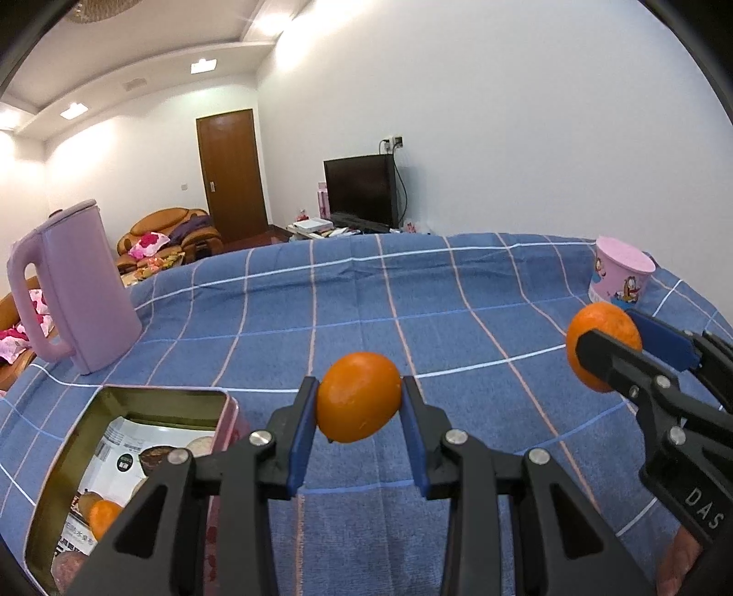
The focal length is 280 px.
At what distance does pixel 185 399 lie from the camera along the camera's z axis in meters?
0.166

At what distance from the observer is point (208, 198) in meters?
3.432

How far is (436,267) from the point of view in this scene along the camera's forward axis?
33.7 centimetres

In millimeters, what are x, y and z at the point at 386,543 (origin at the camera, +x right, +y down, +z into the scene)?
(15, 122, 111)

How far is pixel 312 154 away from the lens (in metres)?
2.359

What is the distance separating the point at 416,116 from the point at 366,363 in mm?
1594

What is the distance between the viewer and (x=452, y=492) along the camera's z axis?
0.064 metres

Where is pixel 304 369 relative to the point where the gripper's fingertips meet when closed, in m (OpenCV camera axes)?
(-0.048, 0.015, 0.113)

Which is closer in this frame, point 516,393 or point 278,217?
point 516,393

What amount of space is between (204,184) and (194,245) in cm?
133.4

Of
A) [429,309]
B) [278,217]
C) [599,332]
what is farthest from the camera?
[278,217]

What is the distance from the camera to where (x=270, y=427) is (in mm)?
84

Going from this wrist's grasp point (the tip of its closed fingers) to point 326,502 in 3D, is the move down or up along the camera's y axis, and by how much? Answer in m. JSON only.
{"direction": "down", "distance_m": 0.076}

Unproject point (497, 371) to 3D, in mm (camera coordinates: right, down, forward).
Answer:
(119, 50, 216)

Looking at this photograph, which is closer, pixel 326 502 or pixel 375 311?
pixel 326 502

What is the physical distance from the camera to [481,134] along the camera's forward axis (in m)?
0.976

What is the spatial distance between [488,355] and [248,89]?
15.584 feet

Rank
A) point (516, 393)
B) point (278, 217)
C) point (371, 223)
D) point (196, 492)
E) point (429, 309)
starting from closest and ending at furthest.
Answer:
point (196, 492)
point (516, 393)
point (429, 309)
point (371, 223)
point (278, 217)

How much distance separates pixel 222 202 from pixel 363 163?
3001 millimetres

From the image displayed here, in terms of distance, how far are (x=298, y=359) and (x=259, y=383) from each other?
45 millimetres

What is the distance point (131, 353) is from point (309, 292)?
26.1 cm

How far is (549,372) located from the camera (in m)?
0.201

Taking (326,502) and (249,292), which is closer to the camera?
(326,502)

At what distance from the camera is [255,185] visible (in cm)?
377.4

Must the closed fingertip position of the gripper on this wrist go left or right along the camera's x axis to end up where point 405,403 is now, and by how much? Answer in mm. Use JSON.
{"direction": "right", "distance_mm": 18}

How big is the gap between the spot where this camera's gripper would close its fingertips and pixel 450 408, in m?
0.098

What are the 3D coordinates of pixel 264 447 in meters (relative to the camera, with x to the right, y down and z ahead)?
(-0.028, 0.039, 0.072)
